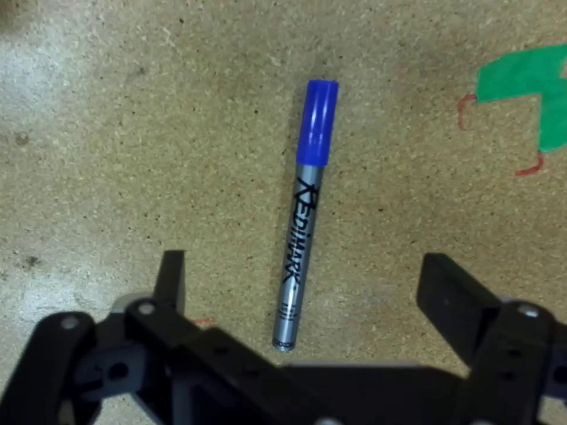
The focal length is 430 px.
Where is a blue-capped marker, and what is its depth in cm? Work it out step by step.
Position in the image: (303, 215)
Edge pixels: (284, 351), (323, 80)
Size in pixels = sqrt((323 - 284)^2 + (351 - 80)^2) = 274 px
Actual size ≈ 15.4 cm
Depth = focal length * actual size / size in pixels = 430 * 15.4 / 274 = 24.2 cm
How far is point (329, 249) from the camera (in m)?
0.253
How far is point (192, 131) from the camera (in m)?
0.231
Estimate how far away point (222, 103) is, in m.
0.227
